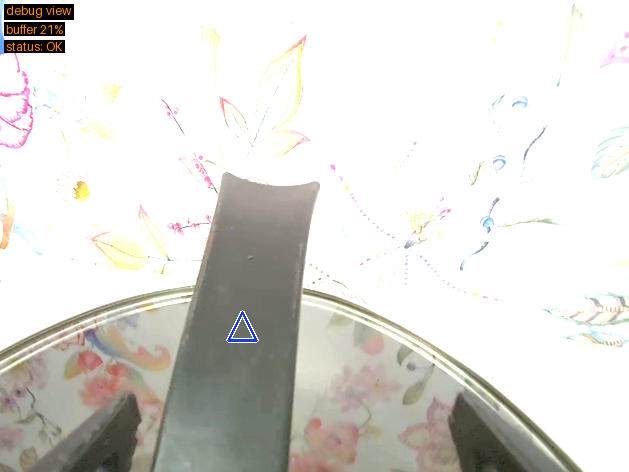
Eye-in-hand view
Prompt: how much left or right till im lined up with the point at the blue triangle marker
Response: 1.4 cm to the left.

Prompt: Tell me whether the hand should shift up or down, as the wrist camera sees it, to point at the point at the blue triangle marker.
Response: In the picture, up.

